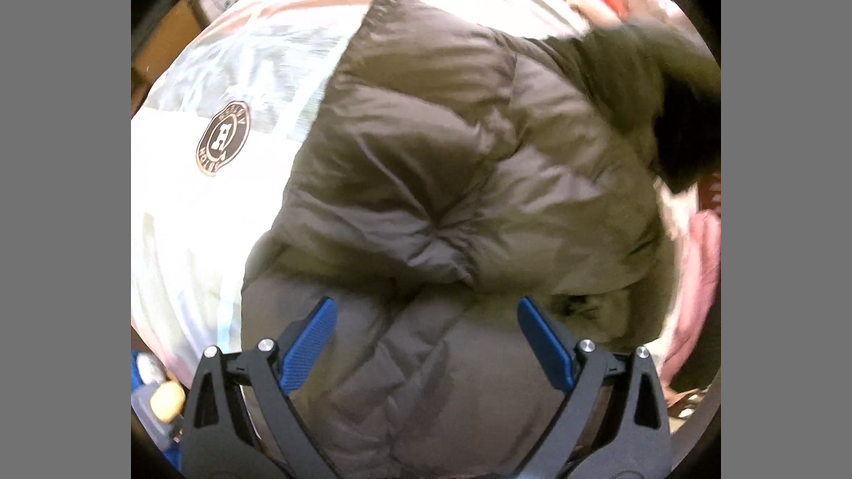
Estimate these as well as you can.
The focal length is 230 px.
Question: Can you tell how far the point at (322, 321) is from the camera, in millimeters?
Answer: approx. 92 millimeters

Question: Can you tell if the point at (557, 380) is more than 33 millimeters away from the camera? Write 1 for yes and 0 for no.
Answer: 1

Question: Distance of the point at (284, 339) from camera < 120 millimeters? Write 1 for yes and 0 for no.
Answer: 1

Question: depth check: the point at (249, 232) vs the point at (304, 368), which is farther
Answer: the point at (249, 232)

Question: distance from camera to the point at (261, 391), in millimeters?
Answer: approx. 42 millimeters

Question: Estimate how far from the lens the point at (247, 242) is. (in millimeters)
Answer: approx. 157 millimeters

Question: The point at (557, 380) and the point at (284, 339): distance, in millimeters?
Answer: approx. 108 millimeters

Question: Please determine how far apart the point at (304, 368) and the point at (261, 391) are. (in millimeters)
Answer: approx. 30 millimeters

